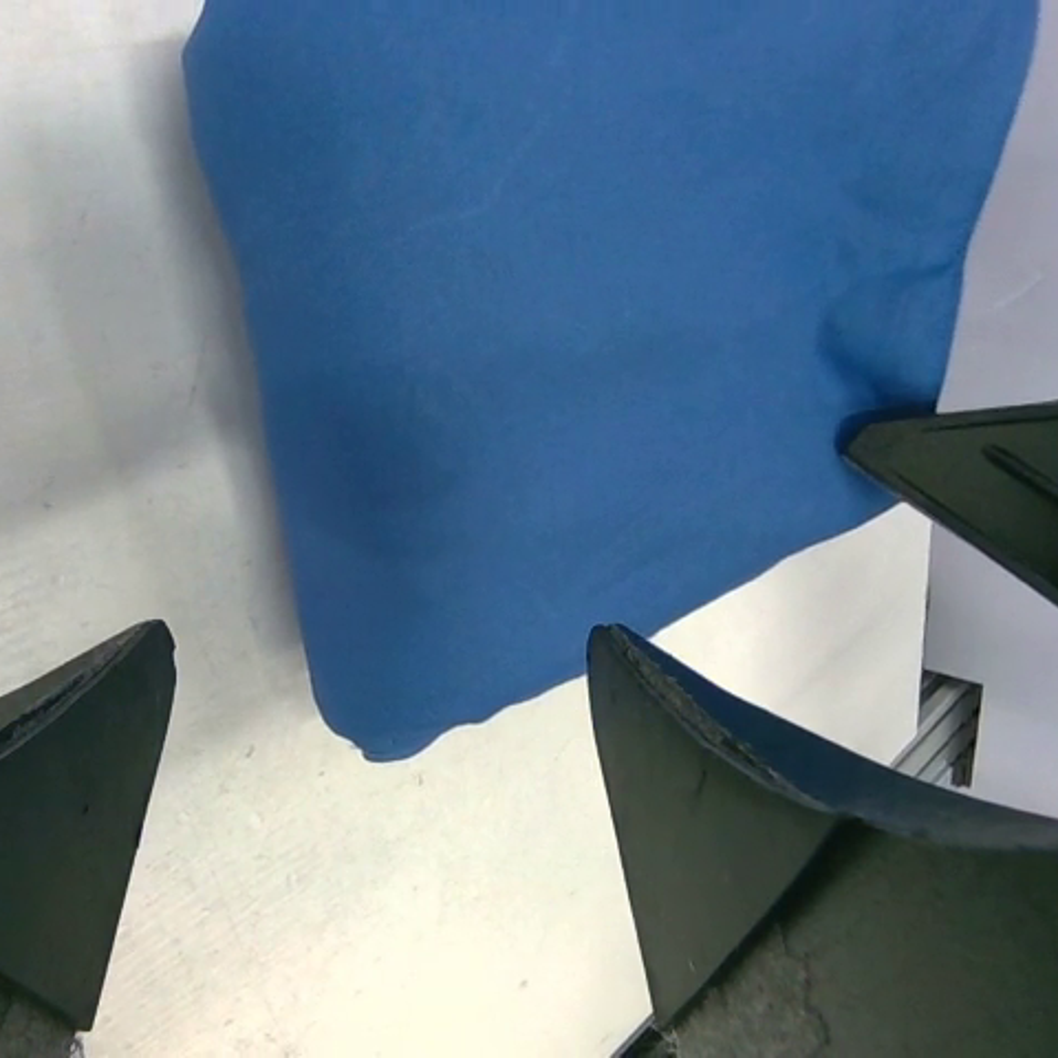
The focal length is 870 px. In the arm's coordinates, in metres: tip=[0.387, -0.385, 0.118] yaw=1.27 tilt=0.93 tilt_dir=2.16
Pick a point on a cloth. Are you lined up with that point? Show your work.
Cloth: at (585, 263)
Going straight down, the gripper lands at: (164, 545)
Gap right in the picture ~ 0.071 m
Gap up in the picture ~ 0.068 m
Picture right, in the arm's axes = (cos(yaw), sin(yaw)) = (cos(1.27), sin(1.27)) = (0.296, 0.955)
Picture up, in the arm's axes = (-sin(yaw), cos(yaw)) = (-0.955, 0.296)
Move = gap right * picture right + gap up * picture up = 0.071 * (0.296, 0.955) + 0.068 * (-0.955, 0.296) = (-0.044, 0.088) m
Goal = tip + move = (0.387, -0.385) + (-0.044, 0.088) = (0.343, -0.297) m
Length of the move = sqrt((-0.044)**2 + 0.088**2) = 0.098 m
Lined up (within 0.02 m)? 0.098 >= 0.02, so no
